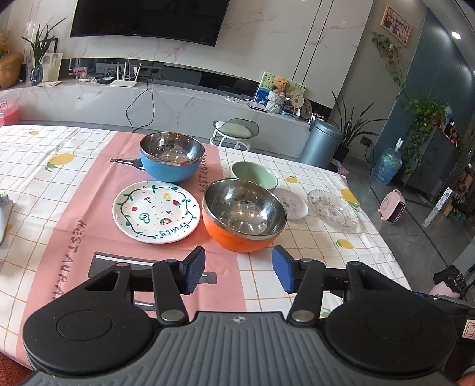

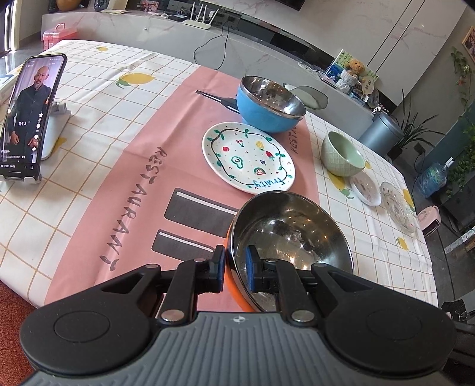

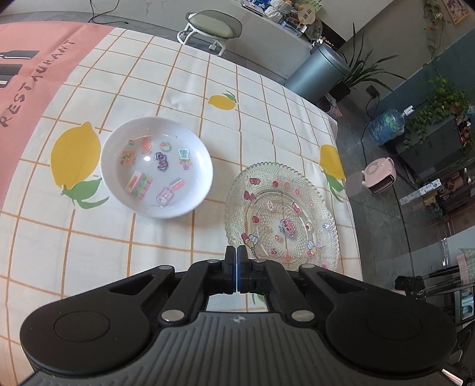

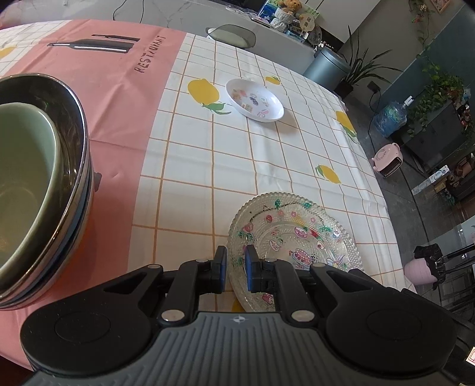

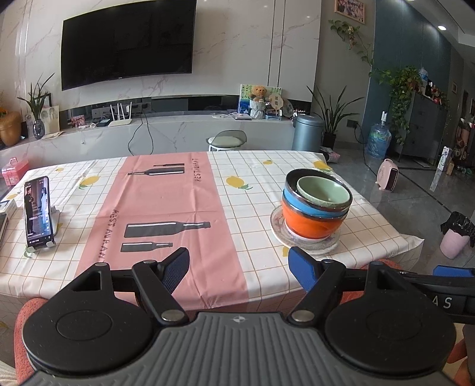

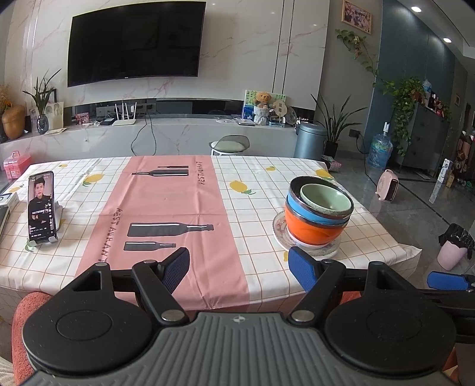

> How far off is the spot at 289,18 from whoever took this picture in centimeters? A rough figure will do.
Around 143 cm.
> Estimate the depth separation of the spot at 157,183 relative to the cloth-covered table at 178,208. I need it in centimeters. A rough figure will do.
About 8 cm.
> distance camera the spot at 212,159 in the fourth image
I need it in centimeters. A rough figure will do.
22 cm or so.
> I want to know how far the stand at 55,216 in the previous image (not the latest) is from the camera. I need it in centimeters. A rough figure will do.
Depth: 38 cm.
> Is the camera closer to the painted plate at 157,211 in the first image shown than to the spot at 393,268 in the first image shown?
yes
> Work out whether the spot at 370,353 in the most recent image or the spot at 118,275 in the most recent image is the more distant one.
That would be the spot at 118,275 in the most recent image.
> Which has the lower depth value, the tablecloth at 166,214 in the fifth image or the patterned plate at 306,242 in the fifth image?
Should be the patterned plate.
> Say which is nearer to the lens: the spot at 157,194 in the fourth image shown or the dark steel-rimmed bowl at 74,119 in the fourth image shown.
Should be the dark steel-rimmed bowl at 74,119 in the fourth image shown.
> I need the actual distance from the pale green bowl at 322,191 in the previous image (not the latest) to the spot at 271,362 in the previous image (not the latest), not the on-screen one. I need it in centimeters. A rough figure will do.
My estimate is 37 cm.
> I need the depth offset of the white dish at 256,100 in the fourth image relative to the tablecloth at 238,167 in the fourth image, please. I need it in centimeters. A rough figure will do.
About 8 cm further away.
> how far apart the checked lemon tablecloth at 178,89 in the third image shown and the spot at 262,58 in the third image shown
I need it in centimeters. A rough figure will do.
Roughly 119 cm in a straight line.
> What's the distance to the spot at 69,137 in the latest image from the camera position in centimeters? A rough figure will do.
It's about 138 cm away.
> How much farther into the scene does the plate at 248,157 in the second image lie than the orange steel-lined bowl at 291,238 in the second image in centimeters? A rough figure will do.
12 cm behind.
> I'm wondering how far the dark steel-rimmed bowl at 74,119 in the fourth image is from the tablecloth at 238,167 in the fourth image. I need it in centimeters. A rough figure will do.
Approximately 17 cm.
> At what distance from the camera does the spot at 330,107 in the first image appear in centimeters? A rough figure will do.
Close to 177 cm.
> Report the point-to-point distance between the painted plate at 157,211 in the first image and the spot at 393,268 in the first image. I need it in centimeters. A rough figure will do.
~51 cm
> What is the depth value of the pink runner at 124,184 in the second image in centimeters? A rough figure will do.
Looks like 22 cm.
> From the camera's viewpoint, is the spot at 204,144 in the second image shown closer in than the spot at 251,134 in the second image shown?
yes
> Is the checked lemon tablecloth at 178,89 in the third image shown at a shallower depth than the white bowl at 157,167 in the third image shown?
no
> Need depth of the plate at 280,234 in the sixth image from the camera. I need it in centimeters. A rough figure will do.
Depth: 42 cm.
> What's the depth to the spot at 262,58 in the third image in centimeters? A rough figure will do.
Roughly 115 cm from the viewpoint.
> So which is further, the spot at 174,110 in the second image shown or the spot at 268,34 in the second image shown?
It would be the spot at 268,34 in the second image shown.
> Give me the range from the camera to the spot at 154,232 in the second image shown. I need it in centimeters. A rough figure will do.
21 cm, roughly.
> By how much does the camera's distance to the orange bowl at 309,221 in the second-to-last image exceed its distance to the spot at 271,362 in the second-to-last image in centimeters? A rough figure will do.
My estimate is 30 cm.
